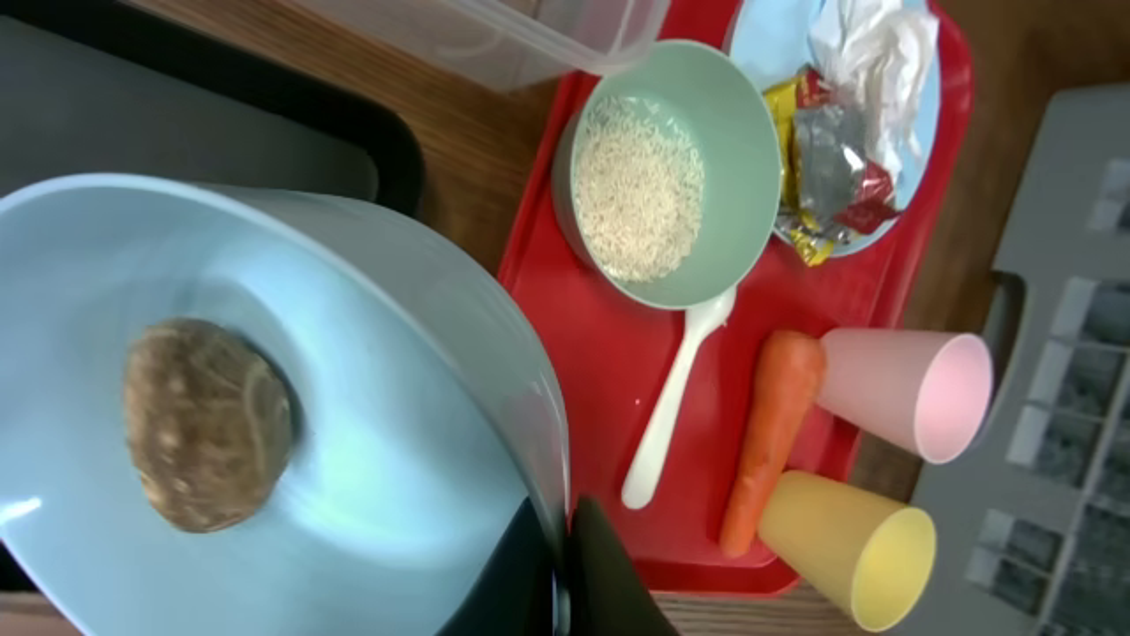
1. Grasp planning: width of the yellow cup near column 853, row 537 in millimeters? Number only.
64
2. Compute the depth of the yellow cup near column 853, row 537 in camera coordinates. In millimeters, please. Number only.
318
